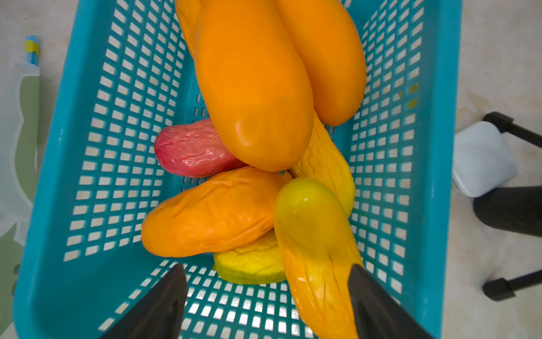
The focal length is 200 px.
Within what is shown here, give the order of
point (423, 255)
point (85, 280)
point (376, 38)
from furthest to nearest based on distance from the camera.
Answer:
1. point (376, 38)
2. point (85, 280)
3. point (423, 255)

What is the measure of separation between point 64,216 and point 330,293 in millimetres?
186

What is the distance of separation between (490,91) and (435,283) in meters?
0.231

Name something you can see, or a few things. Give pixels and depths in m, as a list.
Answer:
- yellow-orange mango [315, 241]: 0.127 m
- teal basket [82, 115]: 0.141 m
- wrinkled orange mango [212, 212]: 0.157 m

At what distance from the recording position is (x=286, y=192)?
0.444 feet

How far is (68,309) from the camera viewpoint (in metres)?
0.145

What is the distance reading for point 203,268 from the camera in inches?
8.25

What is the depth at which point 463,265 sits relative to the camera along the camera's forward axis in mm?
214

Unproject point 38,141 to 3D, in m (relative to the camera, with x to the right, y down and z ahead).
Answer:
(-0.290, -0.032, 0.250)

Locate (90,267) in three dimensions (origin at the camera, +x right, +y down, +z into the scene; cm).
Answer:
(-14.2, 7.2, 16.0)

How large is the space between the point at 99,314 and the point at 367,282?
18.6 centimetres

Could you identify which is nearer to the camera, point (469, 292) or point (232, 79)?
point (232, 79)

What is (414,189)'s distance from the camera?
0.132 m

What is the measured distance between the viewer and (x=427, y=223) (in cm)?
12.2

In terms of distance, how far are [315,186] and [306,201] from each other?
1.1 cm

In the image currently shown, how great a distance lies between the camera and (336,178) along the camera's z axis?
6.74 inches

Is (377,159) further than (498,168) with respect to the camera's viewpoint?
No

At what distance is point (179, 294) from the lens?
0.092 m
